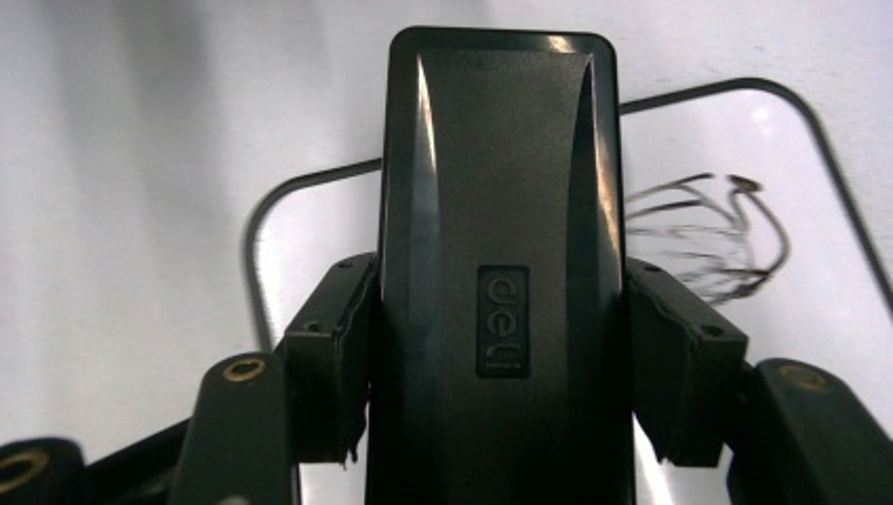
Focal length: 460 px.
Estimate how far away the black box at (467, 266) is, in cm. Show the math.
Physical size ≈ 4.2 cm
Edge pixels: (380, 266), (620, 266)
Size in the image = 620 - 380 = 240 px
Depth = focal length · physical size / size in the image = 460 · 4.2 / 240 = 8.1 cm
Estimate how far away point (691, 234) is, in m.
0.124
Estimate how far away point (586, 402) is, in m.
0.075
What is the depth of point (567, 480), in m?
0.074
